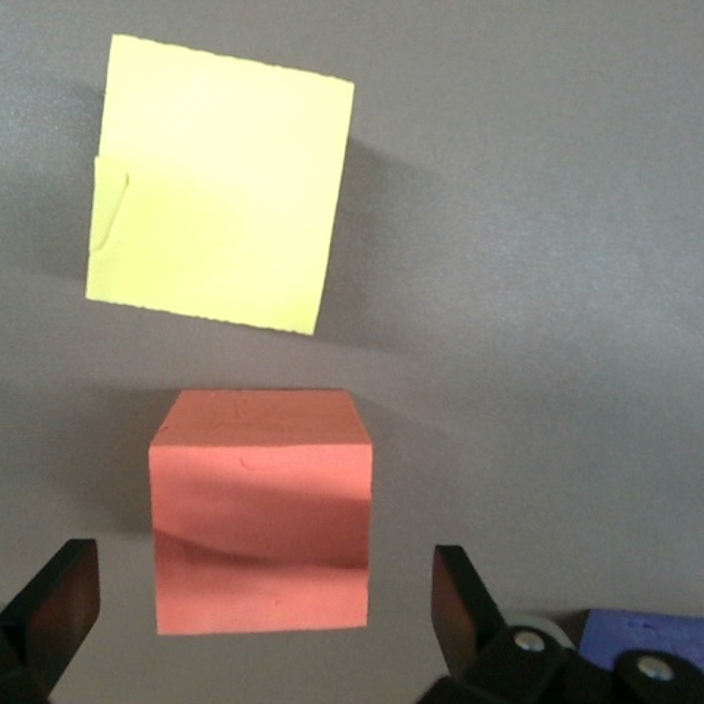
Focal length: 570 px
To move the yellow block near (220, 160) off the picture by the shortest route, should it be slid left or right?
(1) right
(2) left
(2) left

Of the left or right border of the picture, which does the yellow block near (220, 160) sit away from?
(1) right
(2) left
(1) right

